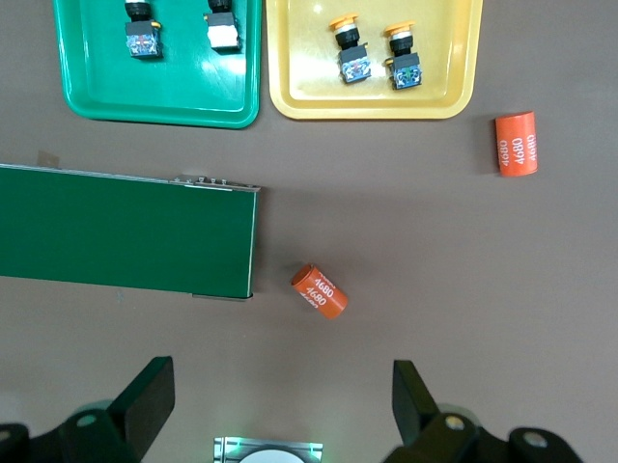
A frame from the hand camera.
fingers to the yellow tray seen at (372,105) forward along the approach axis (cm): 35.9
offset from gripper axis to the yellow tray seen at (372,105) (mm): right 95, up 190
